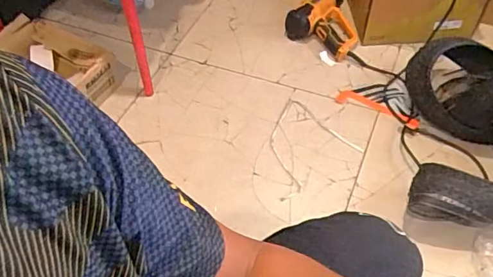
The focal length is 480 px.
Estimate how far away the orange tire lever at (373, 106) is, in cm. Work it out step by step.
Opposite edges: (337, 93), (419, 123)
Physical span ≈ 21.7 cm
Apparent span = √((419 − 337)² + (123 − 93)²) = 87 px
Depth = focal length × physical span ÷ apparent span = 480 × 21.7 ÷ 87 = 119.7 cm
